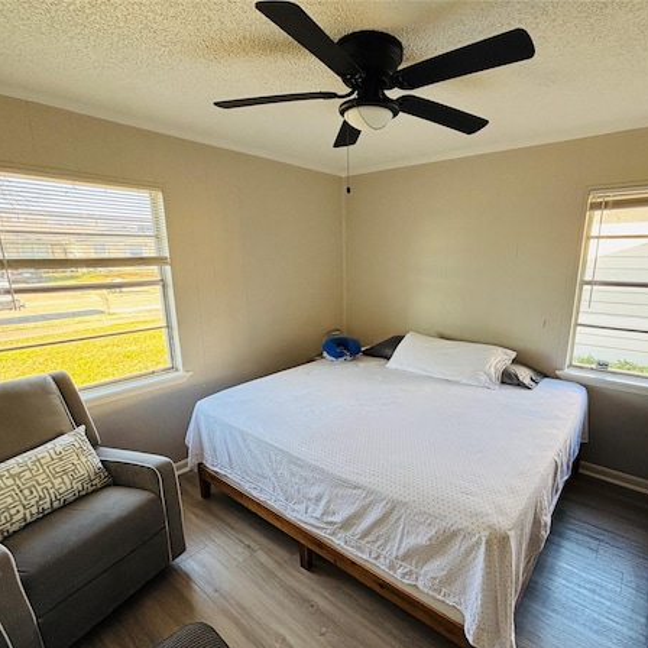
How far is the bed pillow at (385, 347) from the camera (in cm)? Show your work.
Edge pixels: (362, 353), (404, 335)
Real span ≈ 42.9 cm
Span in pixels = √((404 - 362)² + (353 - 335)²) = 46 px
Focal length ≈ 370 px
Distance from the camera = focal length × real span / span in pixels = 370 × 42.9 / 46 = 345.1 cm
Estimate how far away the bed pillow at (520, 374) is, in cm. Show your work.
Edge pixels: (503, 370), (543, 379)
Real span ≈ 29.8 cm
Span in pixels = √((543 - 503)² + (379 - 370)²) = 41 px
Distance from the camera = focal length × real span / span in pixels = 370 × 29.8 / 41 = 268.9 cm
